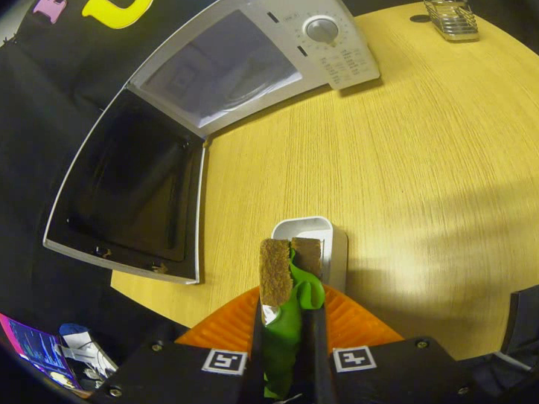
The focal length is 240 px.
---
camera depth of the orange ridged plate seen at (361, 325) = 8.9 cm
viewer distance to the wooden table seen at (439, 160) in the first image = 22.1 cm
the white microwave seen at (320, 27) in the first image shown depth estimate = 21.1 cm
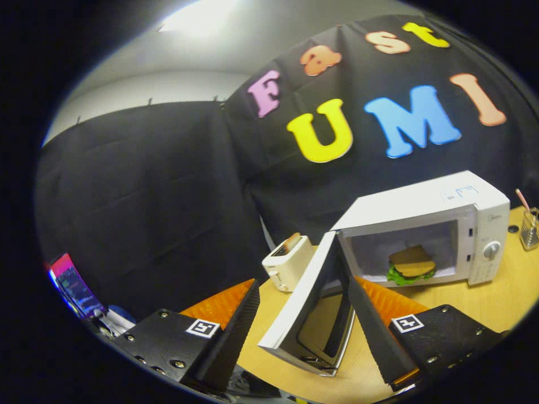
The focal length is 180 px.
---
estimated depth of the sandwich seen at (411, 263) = 32.0 cm
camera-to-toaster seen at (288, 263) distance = 55.0 cm
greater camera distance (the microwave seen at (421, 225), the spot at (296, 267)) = the spot at (296, 267)
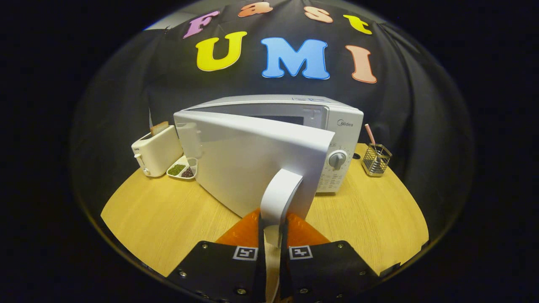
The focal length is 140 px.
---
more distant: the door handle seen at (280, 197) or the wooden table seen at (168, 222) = the wooden table
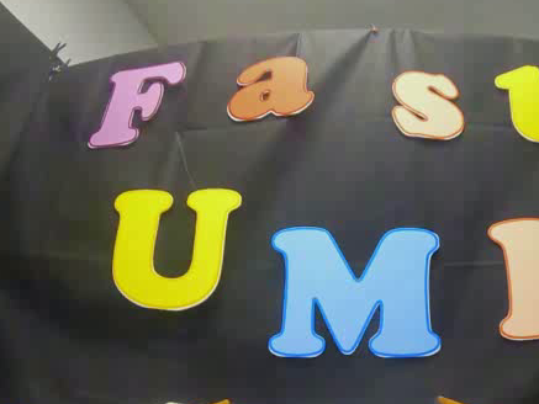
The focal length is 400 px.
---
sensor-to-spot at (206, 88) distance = 111.3 cm
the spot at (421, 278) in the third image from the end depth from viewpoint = 28.8 cm
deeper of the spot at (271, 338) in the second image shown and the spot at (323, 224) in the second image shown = the spot at (323, 224) in the second image shown
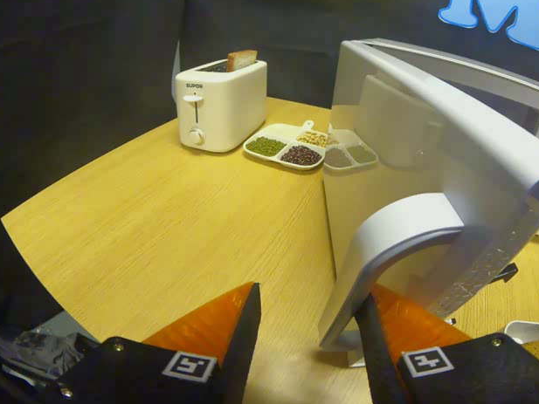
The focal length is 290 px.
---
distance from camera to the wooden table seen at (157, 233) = 36.1 cm
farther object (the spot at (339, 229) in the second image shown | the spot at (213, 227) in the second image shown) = the spot at (213, 227) in the second image shown
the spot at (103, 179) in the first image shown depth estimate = 28.1 cm
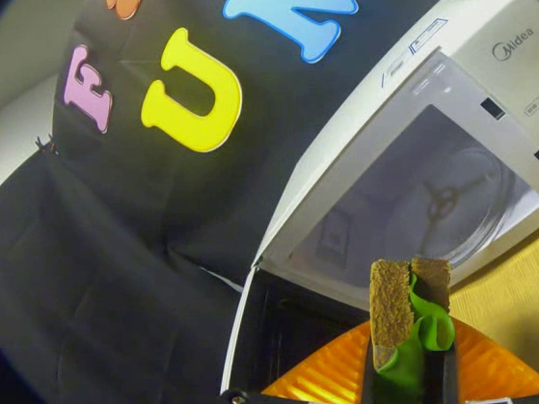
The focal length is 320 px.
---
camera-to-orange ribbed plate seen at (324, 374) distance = 9.1 cm
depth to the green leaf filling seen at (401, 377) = 8.4 cm
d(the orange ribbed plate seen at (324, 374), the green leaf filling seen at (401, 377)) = 2.6 cm
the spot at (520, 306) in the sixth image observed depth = 23.2 cm
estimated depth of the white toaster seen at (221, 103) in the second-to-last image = 45.8 cm
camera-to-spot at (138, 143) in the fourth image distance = 106.1 cm
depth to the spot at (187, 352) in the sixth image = 87.4 cm
